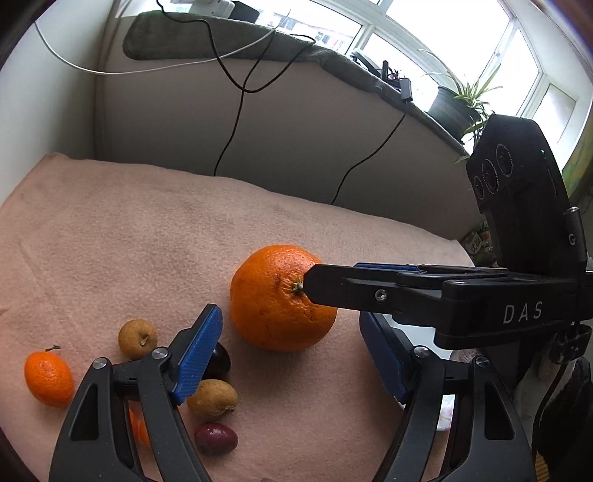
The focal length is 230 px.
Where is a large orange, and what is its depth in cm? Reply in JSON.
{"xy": [284, 299], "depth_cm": 12.3}
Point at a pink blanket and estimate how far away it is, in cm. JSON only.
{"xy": [130, 230], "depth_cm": 15.8}
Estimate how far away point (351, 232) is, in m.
0.282
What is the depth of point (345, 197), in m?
0.468
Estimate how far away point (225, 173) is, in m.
0.379
